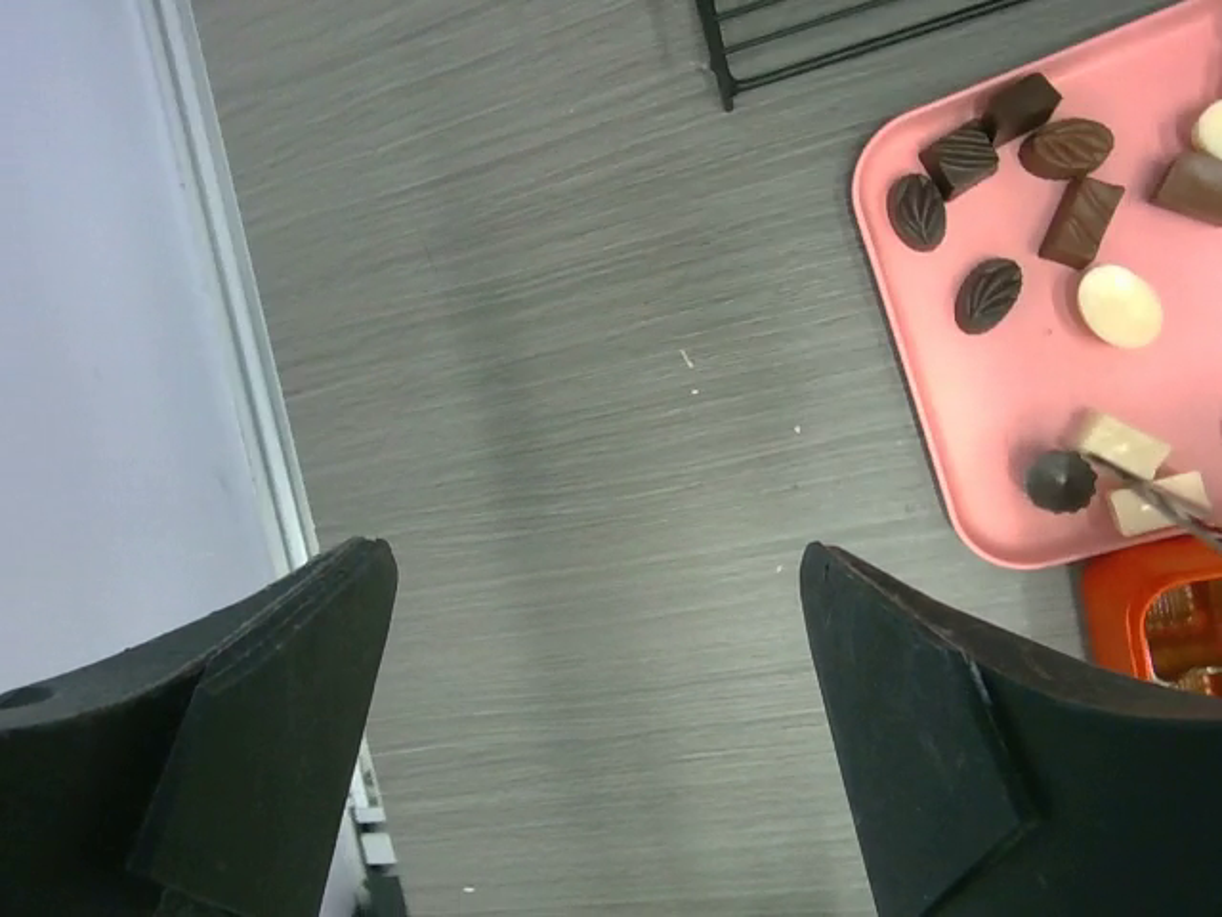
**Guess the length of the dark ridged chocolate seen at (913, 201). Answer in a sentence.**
Judging from the image, the dark ridged chocolate seen at (913, 201) is about 3.5 cm long.

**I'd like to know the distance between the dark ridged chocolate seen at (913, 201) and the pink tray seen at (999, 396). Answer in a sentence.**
From the dark ridged chocolate seen at (913, 201) to the pink tray seen at (999, 396) it is 10.0 cm.

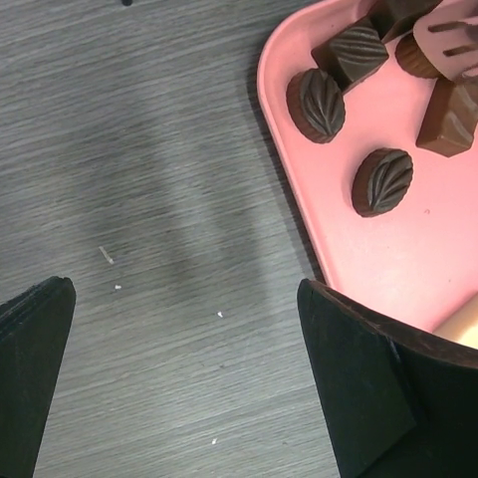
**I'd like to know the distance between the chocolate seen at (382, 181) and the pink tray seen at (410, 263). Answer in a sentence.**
From the chocolate seen at (382, 181) to the pink tray seen at (410, 263) it is 5.1 cm.

